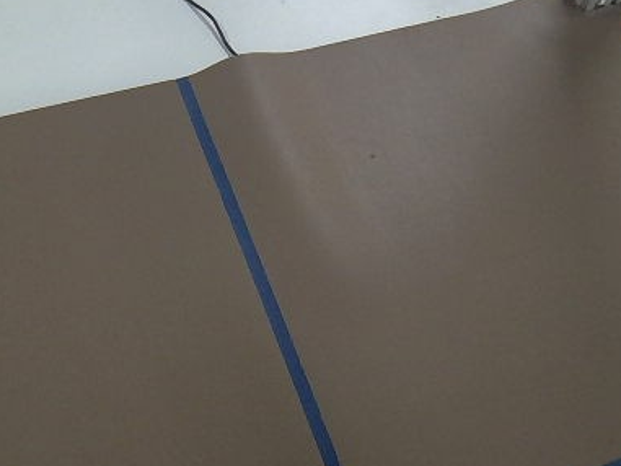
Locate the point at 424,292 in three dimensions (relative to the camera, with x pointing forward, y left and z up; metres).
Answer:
(0.549, -0.083, -0.043)

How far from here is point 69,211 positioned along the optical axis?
554 mm

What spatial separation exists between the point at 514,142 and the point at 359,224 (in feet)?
0.510

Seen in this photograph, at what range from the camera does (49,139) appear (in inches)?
22.89

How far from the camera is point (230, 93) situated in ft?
2.031

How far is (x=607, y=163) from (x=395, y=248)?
201mm

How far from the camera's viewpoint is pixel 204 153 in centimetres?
58.9

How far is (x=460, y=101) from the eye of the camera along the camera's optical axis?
2.093 ft

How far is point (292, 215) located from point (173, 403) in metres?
0.165

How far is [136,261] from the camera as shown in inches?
21.24

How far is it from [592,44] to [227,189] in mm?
360

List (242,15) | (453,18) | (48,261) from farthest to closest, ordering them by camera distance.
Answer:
(242,15) → (453,18) → (48,261)

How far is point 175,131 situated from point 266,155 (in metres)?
0.073

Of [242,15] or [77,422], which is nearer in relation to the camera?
[77,422]

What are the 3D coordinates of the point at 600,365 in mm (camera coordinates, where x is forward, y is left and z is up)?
(533, -208, -95)

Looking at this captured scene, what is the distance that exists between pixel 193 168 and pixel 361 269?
14.9cm

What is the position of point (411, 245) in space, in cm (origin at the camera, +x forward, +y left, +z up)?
(56.7, -7.6, -0.9)

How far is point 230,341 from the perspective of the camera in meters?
0.517

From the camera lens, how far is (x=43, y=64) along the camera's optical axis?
74.2cm

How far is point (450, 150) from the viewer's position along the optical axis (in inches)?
24.13

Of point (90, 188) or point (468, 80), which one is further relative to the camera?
point (468, 80)

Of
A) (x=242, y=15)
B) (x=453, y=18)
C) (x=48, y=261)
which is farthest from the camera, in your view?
(x=242, y=15)

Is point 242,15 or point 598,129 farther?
point 242,15
